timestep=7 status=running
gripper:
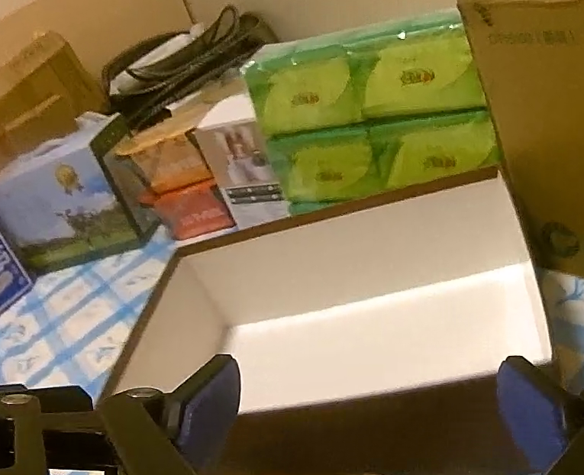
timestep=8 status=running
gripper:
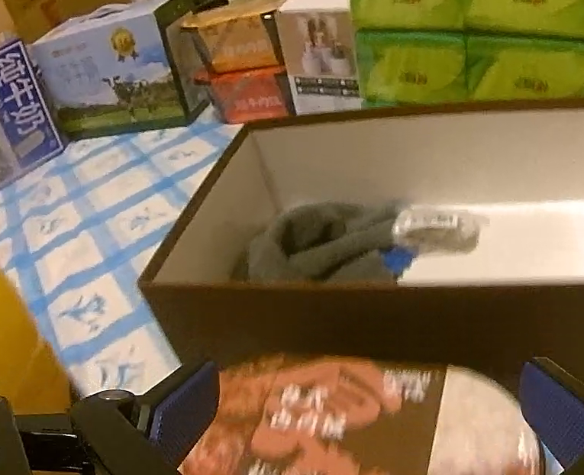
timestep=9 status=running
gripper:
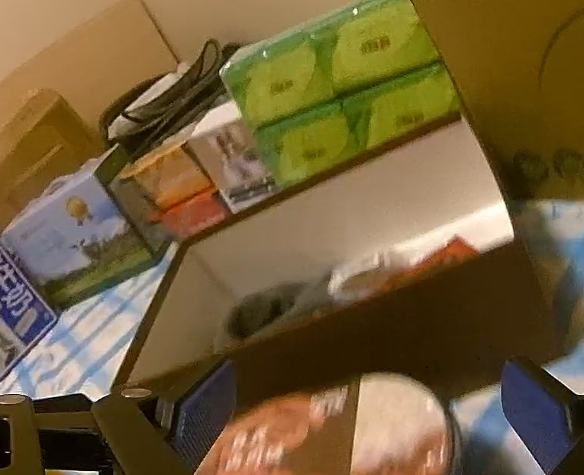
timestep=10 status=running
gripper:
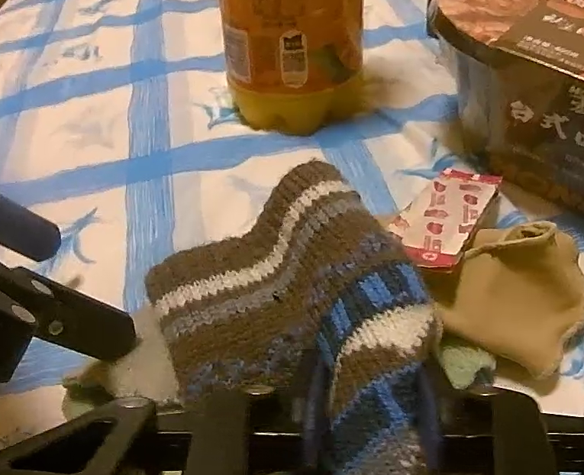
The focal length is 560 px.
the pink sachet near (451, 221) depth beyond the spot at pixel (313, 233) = 5.2 cm.
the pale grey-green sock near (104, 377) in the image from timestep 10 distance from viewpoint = 19.6 cm.
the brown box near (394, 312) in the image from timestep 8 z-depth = 33.5 cm.
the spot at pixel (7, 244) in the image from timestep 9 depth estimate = 103.1 cm.
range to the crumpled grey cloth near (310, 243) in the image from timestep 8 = 53.4 cm.
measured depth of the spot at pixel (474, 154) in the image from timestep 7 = 51.3 cm.
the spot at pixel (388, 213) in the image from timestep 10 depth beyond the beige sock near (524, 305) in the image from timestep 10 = 7.6 cm.
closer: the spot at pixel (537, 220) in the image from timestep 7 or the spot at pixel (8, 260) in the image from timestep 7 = The spot at pixel (537, 220) in the image from timestep 7.
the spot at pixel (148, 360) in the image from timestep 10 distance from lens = 19.1 cm.
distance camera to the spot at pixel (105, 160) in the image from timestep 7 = 89.0 cm.
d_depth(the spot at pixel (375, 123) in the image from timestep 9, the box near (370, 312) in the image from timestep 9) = 24.3 cm.
